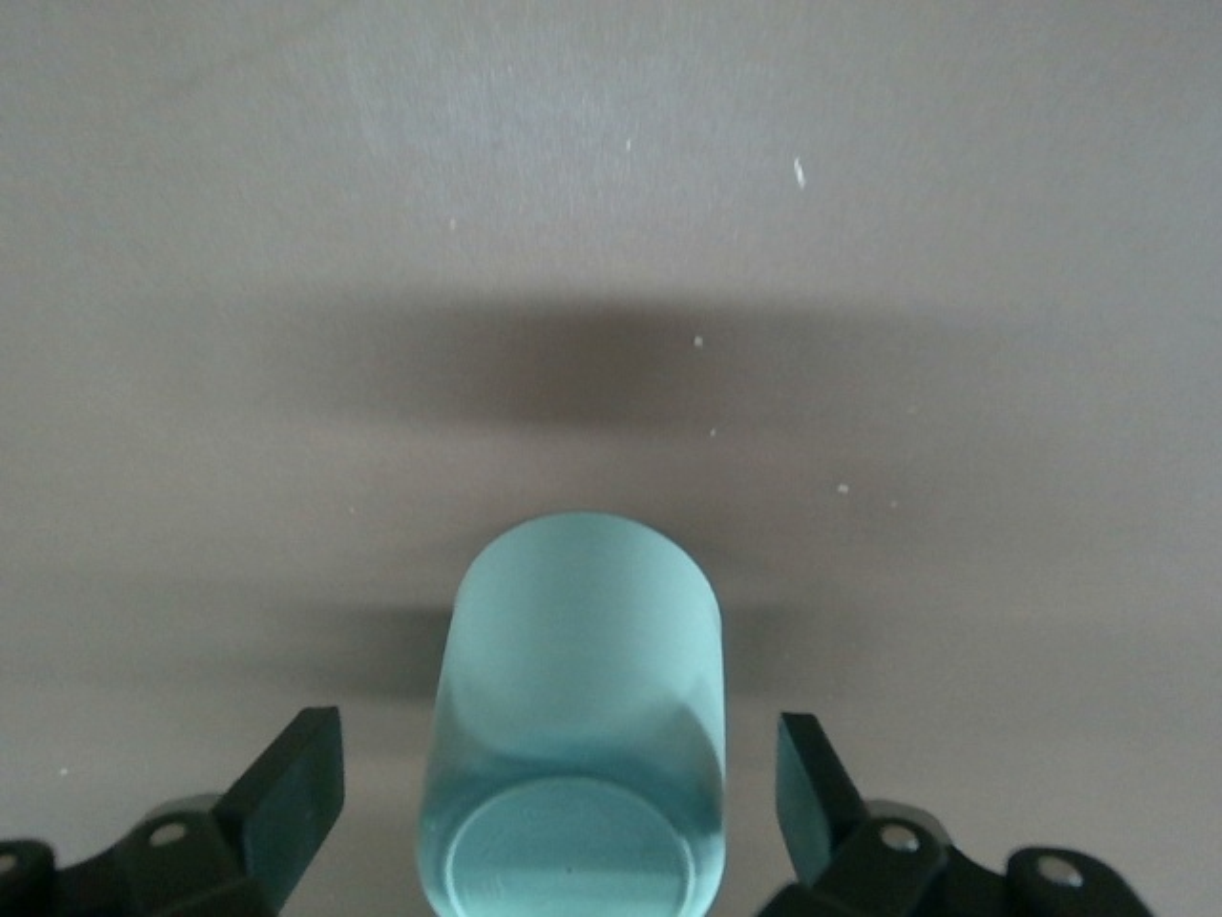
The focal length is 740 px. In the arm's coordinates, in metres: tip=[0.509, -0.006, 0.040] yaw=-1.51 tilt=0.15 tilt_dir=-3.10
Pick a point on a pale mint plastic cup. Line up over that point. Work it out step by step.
Pale mint plastic cup: at (575, 782)
Where the gripper would land: (567, 730)
Offset right in the image ≈ 0.004 m
Offset up in the image ≈ 0.019 m, after correcting for the viewing angle (in raw pixels, the point is below the landing spot)
Image right, in the arm's axes = (cos(yaw), sin(yaw)) = (cos(-1.51), sin(-1.51)) = (0.061, -0.998)
Image up, in the arm's axes = (-sin(yaw), cos(yaw)) = (0.998, 0.061)
Move = offset right * image right + offset up * image up = 0.004 * (0.061, -0.998) + 0.019 * (0.998, 0.061) = (0.019, -0.003) m
Target = tip + move = (0.509, -0.006) + (0.019, -0.003) = (0.528, -0.009) m
Length of the move = sqrt(0.019^2 + (-0.003)^2) = 0.019 m
Lined up to begin with (within 0.02 m)? 0.019 < 0.02, so yes
